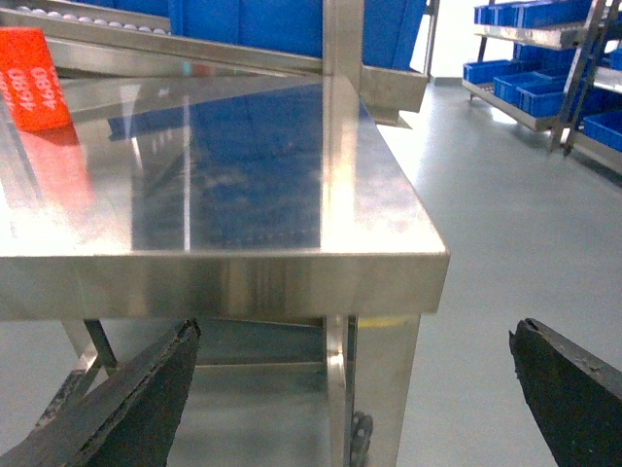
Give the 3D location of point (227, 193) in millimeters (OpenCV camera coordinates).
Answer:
(-63, -34, 271)

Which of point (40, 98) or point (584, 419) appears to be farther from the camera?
point (40, 98)

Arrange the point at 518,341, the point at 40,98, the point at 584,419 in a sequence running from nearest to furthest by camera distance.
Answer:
the point at 584,419
the point at 518,341
the point at 40,98

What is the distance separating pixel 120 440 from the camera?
7.0cm

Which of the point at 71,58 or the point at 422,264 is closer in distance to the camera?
the point at 422,264

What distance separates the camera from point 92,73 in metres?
0.684

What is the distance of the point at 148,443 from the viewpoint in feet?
0.259

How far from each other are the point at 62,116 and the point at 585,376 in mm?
467

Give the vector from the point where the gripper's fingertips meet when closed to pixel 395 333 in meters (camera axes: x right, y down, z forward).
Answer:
(0.038, 0.033, 0.135)

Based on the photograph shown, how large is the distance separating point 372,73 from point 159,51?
37.5 centimetres

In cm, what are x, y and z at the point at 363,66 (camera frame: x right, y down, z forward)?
(8.5, -32.3, 71.1)

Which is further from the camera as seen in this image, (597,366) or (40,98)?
(40,98)

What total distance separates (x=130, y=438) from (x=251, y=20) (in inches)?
30.36

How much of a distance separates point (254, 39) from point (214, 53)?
0.089 m

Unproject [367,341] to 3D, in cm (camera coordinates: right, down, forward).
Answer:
(3.1, 6.2, 23.9)

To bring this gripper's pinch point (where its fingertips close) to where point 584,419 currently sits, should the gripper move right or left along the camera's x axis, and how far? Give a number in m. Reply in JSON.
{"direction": "right", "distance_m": 0.043}

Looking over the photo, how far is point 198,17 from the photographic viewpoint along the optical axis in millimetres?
700

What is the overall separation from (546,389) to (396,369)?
0.171m

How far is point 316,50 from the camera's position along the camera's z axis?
72.2 cm

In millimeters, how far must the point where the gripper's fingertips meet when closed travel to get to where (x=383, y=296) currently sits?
116

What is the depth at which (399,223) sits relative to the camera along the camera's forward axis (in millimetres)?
222

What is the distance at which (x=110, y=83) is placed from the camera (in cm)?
61.0

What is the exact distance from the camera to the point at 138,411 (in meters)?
0.075

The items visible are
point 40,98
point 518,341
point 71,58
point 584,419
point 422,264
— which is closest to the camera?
point 584,419

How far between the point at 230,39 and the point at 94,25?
0.229 meters

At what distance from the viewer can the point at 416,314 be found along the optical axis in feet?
0.724

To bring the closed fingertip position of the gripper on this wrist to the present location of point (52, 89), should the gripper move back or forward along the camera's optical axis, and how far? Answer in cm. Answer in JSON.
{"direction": "forward", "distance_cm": 26.6}
